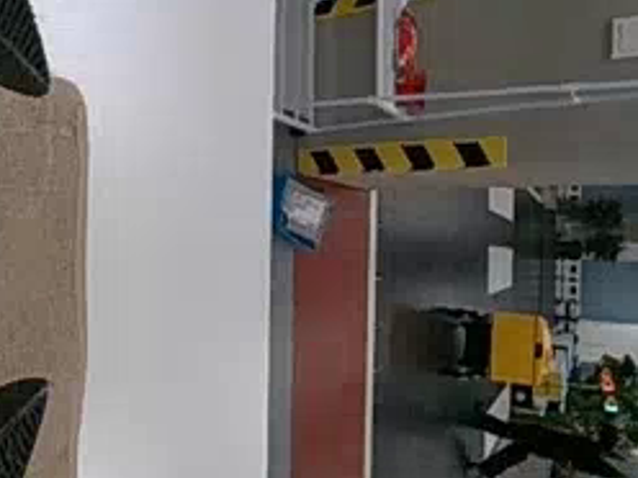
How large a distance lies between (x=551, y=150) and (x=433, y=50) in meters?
0.549

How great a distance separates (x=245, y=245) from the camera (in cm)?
49.7

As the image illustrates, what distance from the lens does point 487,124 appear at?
1.967 meters

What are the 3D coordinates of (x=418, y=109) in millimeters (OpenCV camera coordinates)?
(343, -457, 1995)

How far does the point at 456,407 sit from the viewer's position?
5098 millimetres

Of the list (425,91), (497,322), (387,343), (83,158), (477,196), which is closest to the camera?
(83,158)

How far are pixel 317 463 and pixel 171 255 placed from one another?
237.1 cm

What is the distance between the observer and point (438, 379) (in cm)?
448.5

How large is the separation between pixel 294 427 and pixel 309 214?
0.917m

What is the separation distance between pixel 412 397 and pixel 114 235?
3.758 metres

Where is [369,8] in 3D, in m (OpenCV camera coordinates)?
(0.188, -0.884, 2.153)

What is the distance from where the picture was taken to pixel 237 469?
19.41 inches

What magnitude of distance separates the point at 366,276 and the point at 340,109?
1146 mm

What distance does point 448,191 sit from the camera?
4.789m

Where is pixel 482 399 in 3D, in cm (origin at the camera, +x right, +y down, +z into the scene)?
(174.9, 174.0, 618.6)

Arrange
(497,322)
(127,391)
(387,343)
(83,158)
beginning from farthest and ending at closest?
(497,322)
(387,343)
(127,391)
(83,158)

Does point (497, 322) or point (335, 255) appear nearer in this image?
point (335, 255)

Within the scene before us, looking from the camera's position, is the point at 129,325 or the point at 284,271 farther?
the point at 284,271

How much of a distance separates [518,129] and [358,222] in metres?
1.161

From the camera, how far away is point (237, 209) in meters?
0.485

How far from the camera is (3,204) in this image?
26.4 cm

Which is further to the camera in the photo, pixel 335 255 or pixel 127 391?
pixel 335 255

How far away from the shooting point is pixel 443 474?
465.0cm
